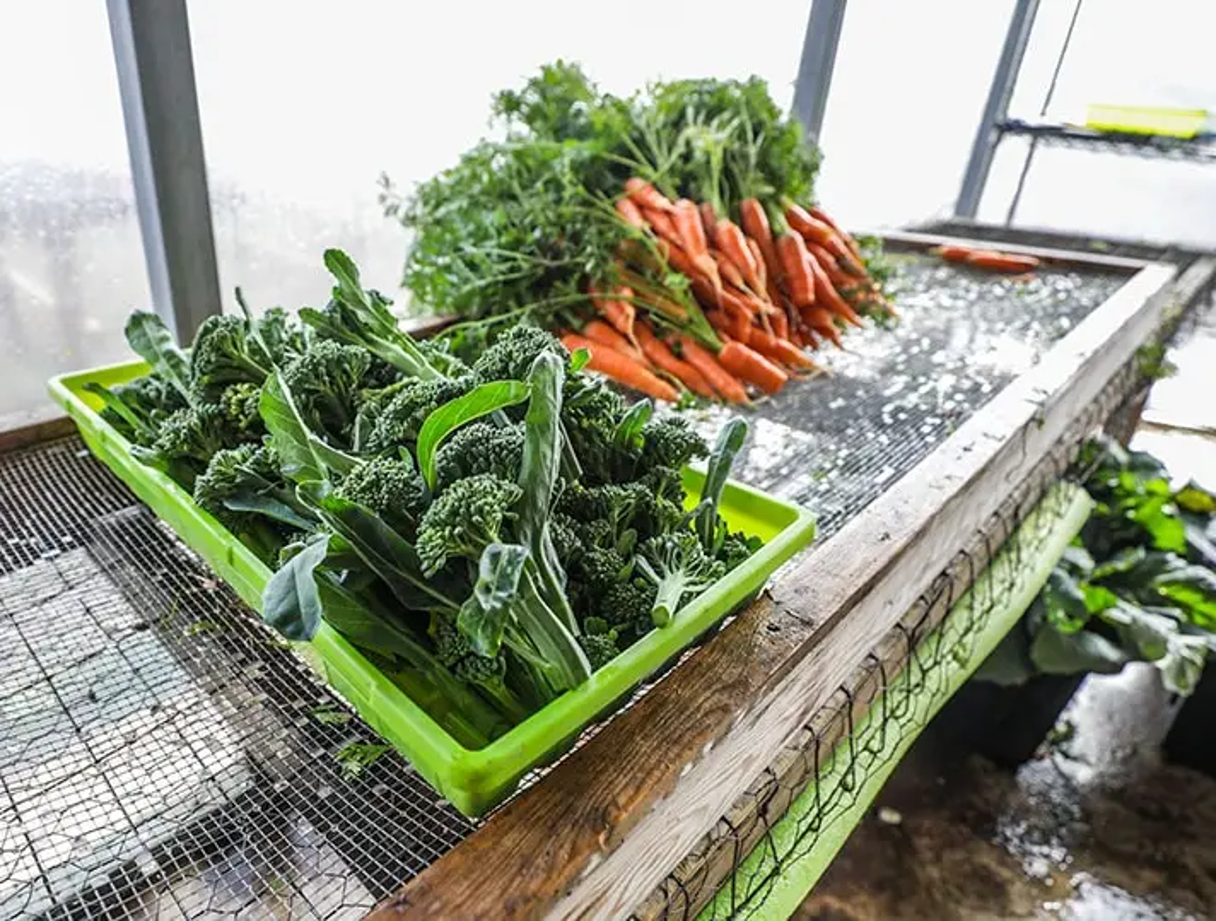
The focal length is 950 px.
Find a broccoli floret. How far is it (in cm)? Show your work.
Position in the image: (526, 605)
Edges: (448, 487), (574, 686)
Span in pixels = sqrt((574 - 448)^2 + (686 - 487)^2) = 236 px
Actual span: about 13.3 cm
Distance = focal length * actual span / span in pixels = 950 * 13.3 / 236 = 53.5 cm
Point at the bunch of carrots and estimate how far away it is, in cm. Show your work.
Position in the image: (726, 298)
Edges: (562, 335), (870, 277)
Span in pixels = sqrt((870 - 562)^2 + (335 - 277)^2) = 313 px
Actual span: about 40.7 cm
Distance = focal length * actual span / span in pixels = 950 * 40.7 / 313 = 123.5 cm
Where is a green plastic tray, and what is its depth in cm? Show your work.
Position in the image: (378, 689)
Edges: (55, 397), (660, 668)
Span in pixels = sqrt((660 - 55)^2 + (668 - 397)^2) = 663 px
Actual span: about 41.0 cm
Distance = focal length * actual span / span in pixels = 950 * 41.0 / 663 = 58.7 cm
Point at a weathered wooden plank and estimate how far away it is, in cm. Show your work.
Position in the image: (1020, 248)
Edges: (880, 234), (1143, 265)
Span in pixels = sqrt((1143 - 880)^2 + (265 - 234)^2) = 265 px
Actual span: about 48.0 cm
Distance = focal length * actual span / span in pixels = 950 * 48.0 / 265 = 172.1 cm
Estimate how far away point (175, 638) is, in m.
0.691
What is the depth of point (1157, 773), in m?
1.480
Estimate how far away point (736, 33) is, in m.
1.883
